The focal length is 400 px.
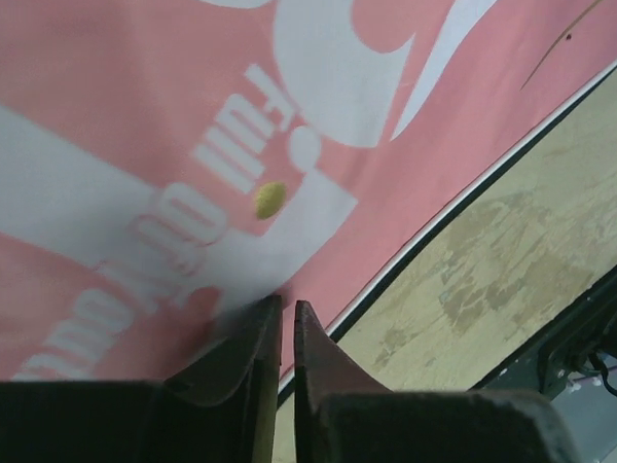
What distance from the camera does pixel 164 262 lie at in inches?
5.22

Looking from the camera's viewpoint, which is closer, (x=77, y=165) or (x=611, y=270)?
(x=77, y=165)

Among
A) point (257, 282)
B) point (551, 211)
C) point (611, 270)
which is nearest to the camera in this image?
point (257, 282)

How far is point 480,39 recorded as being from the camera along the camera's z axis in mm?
161

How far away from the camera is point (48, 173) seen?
4.04 inches

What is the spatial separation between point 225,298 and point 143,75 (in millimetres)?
84

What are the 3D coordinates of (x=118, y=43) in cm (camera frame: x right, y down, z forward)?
(-4.6, -4.6, 9.8)

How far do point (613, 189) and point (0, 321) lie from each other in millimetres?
375

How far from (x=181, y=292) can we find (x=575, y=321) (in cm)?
36.1

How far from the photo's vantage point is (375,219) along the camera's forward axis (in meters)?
0.181

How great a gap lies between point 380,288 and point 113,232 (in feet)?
0.431

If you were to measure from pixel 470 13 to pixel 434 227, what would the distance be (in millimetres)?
98

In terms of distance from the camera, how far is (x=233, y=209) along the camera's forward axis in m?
0.137

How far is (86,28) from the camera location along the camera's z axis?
0.305 feet

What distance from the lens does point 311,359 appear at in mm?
88

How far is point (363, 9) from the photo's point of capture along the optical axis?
125mm

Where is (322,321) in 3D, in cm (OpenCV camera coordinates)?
(0.7, 4.3, 19.0)

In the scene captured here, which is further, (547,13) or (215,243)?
(547,13)

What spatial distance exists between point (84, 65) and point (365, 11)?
0.083 m

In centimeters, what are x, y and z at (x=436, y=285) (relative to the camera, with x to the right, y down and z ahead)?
(7.4, 3.1, 22.9)

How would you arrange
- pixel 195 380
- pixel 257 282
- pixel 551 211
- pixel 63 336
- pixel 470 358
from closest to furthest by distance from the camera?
pixel 195 380 → pixel 63 336 → pixel 257 282 → pixel 551 211 → pixel 470 358

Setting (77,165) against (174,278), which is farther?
(174,278)

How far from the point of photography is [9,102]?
92mm
